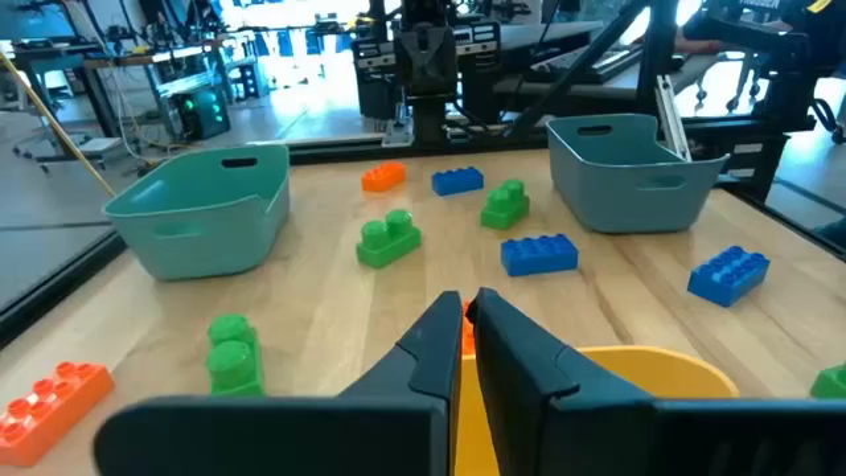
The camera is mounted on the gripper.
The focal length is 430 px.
[request] Which one is less far from the gripper tips: the green two-stud block near column 233, row 362 or the orange block near column 40, row 417?
1. the orange block
2. the green two-stud block
[reply] 2
